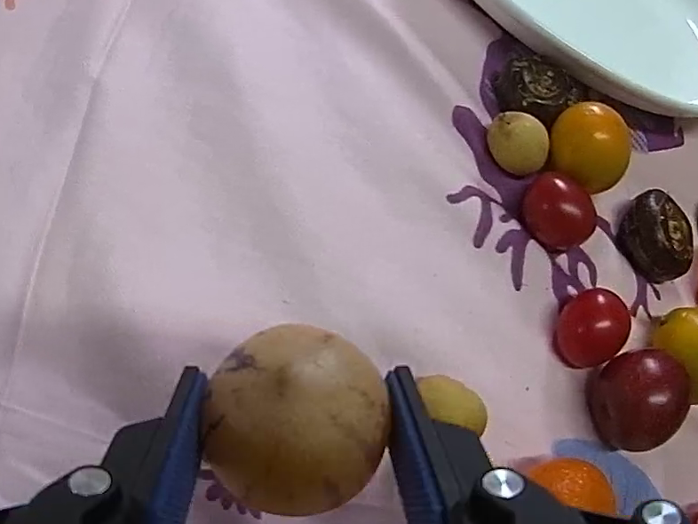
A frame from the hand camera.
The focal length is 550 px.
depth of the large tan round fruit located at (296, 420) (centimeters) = 9.9
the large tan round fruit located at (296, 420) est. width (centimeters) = 3.7
